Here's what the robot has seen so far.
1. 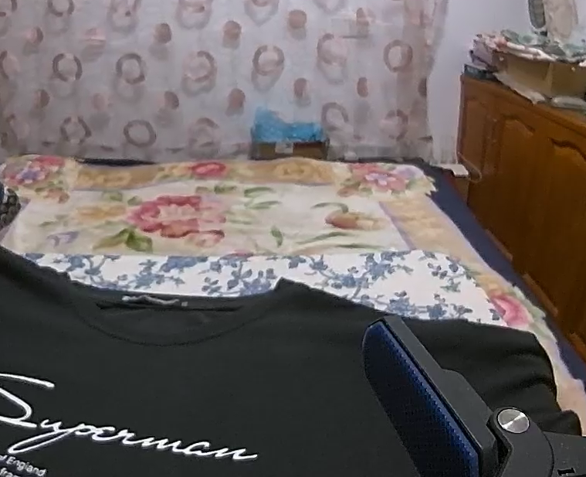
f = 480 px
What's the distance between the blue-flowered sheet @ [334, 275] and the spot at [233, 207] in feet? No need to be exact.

3 feet.

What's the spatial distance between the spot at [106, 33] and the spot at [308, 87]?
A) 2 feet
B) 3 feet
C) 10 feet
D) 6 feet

B

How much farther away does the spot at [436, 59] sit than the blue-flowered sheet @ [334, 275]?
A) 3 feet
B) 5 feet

B

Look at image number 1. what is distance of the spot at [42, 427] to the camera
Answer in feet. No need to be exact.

1 foot.

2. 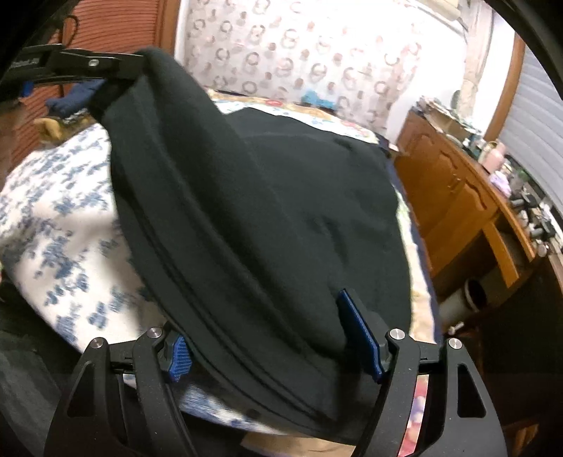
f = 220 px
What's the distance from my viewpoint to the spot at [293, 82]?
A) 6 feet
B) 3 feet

A

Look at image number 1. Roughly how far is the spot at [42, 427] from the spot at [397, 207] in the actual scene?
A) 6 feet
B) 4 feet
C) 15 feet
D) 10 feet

B

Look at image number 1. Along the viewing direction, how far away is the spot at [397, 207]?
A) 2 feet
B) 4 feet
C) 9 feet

B

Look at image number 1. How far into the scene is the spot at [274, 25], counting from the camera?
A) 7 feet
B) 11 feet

A

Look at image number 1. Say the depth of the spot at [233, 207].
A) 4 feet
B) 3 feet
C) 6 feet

A

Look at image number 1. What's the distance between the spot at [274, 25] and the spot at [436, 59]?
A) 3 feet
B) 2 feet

A

